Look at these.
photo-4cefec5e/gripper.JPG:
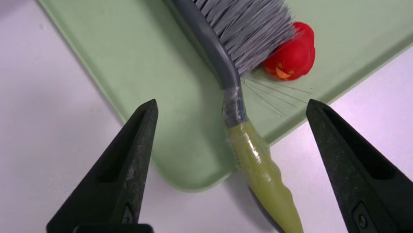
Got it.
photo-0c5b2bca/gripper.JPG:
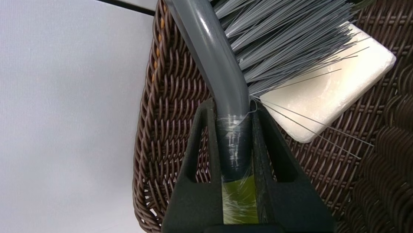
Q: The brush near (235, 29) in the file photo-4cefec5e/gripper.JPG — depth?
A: Approximately 19.0 centimetres
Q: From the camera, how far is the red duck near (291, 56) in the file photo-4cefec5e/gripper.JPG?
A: Approximately 18.8 centimetres
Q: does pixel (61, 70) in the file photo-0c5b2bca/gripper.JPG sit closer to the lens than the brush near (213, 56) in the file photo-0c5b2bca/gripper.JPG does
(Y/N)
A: N
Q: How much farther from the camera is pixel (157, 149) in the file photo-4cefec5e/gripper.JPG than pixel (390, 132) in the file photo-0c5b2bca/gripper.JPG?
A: 6.1 centimetres
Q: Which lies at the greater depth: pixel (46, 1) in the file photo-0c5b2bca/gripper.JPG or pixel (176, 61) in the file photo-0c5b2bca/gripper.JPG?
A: Pixel (176, 61) in the file photo-0c5b2bca/gripper.JPG
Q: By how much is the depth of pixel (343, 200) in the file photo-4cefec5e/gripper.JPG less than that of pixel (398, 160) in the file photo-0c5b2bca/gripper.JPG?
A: 4.7 centimetres
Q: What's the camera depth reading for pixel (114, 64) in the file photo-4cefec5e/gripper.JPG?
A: Approximately 21.5 centimetres
